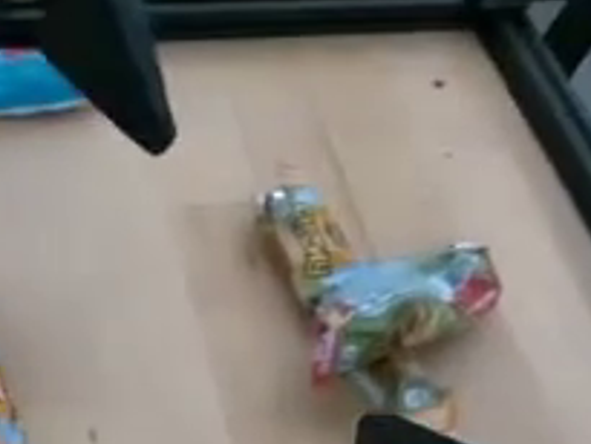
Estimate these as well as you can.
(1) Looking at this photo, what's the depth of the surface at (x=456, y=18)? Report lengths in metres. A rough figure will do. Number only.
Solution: 0.56
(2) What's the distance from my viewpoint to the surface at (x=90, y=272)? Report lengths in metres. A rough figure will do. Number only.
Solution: 0.40
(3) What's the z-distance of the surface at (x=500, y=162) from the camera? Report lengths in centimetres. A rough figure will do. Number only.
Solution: 51
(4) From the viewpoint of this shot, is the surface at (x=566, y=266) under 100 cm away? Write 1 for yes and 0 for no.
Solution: 1
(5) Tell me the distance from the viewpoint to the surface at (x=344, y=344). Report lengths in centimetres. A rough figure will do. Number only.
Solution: 36
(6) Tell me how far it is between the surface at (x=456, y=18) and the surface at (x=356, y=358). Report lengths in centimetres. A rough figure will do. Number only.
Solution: 27
